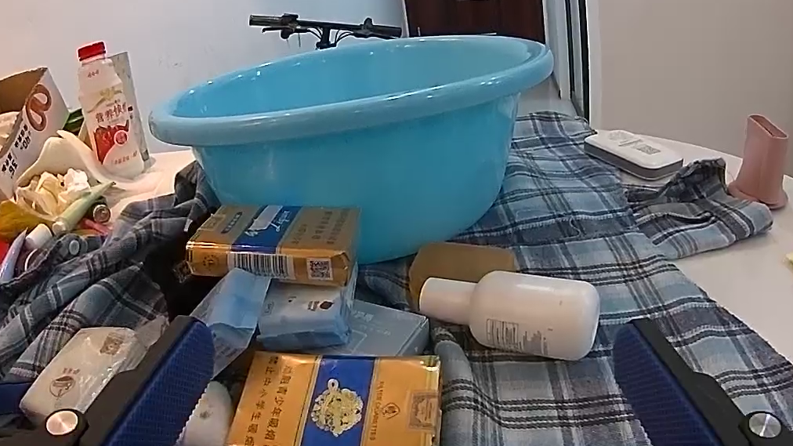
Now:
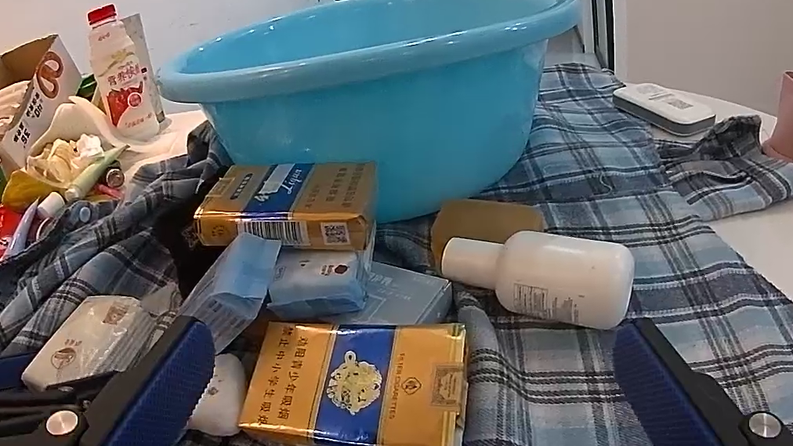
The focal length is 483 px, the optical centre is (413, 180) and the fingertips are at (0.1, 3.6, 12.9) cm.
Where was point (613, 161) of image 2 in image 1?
[582, 205]
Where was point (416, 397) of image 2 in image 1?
[395, 421]
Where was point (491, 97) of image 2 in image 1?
[467, 146]
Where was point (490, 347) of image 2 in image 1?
[465, 378]
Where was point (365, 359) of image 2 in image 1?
[346, 386]
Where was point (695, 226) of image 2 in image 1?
[660, 264]
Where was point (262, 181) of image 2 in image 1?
[251, 219]
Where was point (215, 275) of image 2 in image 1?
[209, 306]
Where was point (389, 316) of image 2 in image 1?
[370, 349]
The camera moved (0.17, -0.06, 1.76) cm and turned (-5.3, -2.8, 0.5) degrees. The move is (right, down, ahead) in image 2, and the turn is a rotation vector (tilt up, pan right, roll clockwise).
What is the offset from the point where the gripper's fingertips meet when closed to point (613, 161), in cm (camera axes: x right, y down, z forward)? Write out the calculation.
In image 1: (582, 205)
Lens distortion: small
Corrected for the turn = (582, 205) rotated by (5.3, 2.8, -0.5) degrees = (609, 159)
Shift in x = 609 − 613 = -4 px, too small to triangulate
Depth by eye ≈ 31.2 cm
Right of the camera ≈ 13.7 cm
Down from the camera ≈ -1.4 cm
From the fingertips = (right, down, depth) − fingertips = (13.7, -1.4, 31.2) − (0.1, 3.6, 12.9) = (13.6, -5.0, 18.3) cm
Between the fingers? no
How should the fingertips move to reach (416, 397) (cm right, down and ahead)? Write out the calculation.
In image 1: (395, 421)
Lens distortion: too large to triangulate
Depth by eye ≈ 16.0 cm
Right of the camera ≈ 0.1 cm
Down from the camera ≈ 7.7 cm
From the fingertips = (right, down, depth) − fingertips = (0.1, 7.7, 16.0) − (0.1, 3.6, 12.9) = (0.0, 4.1, 3.1) cm
Between the fingers? no
